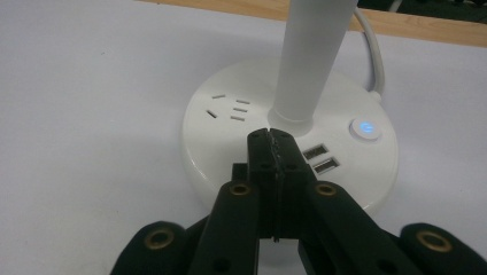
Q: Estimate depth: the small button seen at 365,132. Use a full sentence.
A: In this image, the depth of the small button seen at 365,132 is roughly 13.1 cm.
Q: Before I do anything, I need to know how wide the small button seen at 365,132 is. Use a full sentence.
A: The width across the small button seen at 365,132 works out to 1.7 cm.
